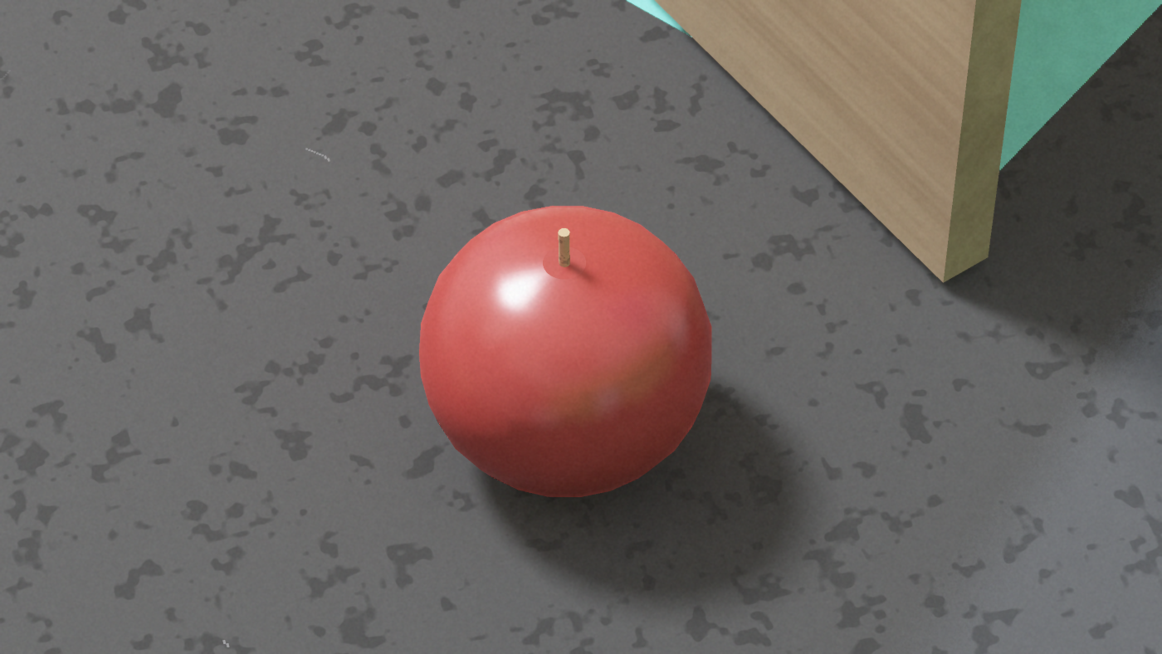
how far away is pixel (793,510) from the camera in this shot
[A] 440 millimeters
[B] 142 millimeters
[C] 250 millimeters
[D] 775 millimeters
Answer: D
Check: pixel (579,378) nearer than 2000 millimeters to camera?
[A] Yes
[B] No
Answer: A
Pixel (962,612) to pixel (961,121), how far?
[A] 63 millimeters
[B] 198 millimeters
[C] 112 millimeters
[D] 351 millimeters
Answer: C
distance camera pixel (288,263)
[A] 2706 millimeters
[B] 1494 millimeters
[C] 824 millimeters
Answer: C
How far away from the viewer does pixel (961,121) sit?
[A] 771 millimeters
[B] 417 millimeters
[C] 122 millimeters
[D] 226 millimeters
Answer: A
